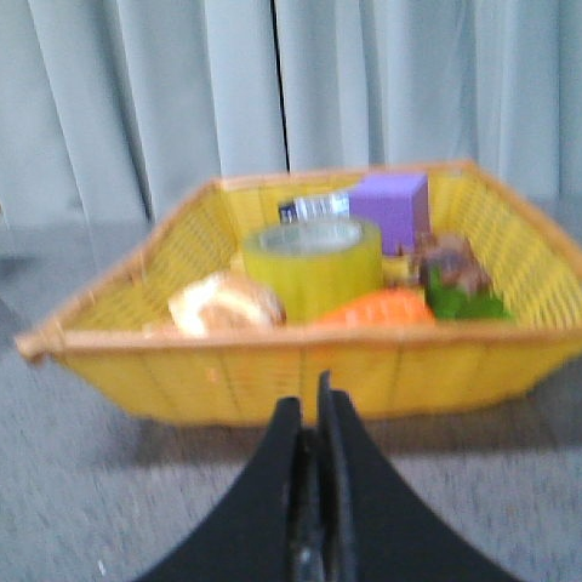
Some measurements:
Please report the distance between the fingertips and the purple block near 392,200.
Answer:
The straight-line distance between the gripper tips and the purple block near 392,200 is 431 millimeters.
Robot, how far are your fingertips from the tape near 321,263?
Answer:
From the end effector fingertips to the tape near 321,263 it is 309 millimeters.
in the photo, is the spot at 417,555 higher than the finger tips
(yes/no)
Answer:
No.
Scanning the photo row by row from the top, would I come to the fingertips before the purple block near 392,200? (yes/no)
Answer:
No.
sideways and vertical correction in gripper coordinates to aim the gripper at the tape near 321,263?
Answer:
Aligning the claw with the tape near 321,263 in the gripper's own frame takes 8 millimeters right and 69 millimeters down.
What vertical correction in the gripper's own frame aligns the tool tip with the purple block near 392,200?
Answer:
The up/down move of the end effector in its own frame that lines it up with the purple block near 392,200 is 51 millimeters down.
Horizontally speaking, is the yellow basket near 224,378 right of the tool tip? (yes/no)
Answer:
no
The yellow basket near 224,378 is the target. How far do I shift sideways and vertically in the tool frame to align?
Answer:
The alignment correction needed for the yellow basket near 224,378 in gripper coordinates is 42 millimeters left and 76 millimeters down.
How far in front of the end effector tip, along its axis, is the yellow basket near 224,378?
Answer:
Moving straight along its axis, the tool tip reaches the level of the yellow basket near 224,378 after 153 millimeters.
